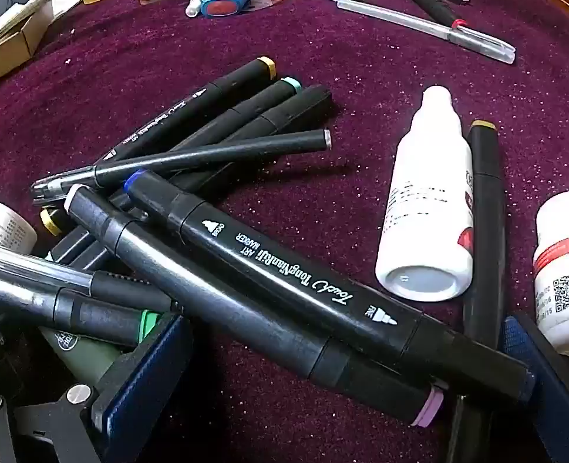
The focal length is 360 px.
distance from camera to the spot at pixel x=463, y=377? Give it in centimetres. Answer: 7.9 cm from the camera.
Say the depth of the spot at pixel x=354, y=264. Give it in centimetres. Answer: I'd say 12.8 cm.
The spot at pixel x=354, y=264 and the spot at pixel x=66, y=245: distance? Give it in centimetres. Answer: Roughly 11.7 cm.
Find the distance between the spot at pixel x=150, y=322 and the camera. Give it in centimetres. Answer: I'd estimate 10.7 cm.
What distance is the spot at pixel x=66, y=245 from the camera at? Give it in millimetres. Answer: It's 131 mm away.
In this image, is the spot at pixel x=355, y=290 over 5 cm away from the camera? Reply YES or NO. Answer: YES
